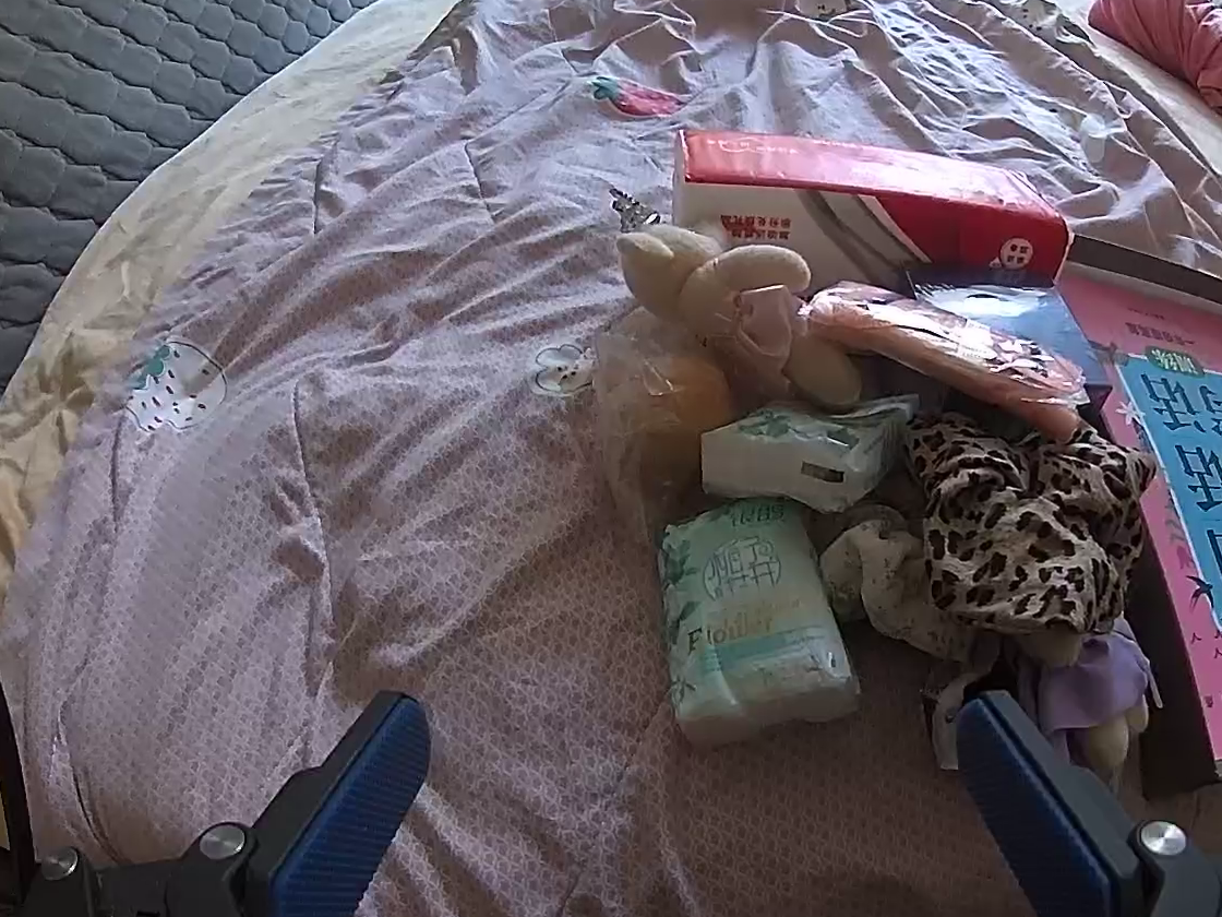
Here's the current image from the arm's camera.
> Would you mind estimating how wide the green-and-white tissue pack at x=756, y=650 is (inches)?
~2.0 inches
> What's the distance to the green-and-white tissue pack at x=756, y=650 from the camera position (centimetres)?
~18.9 centimetres
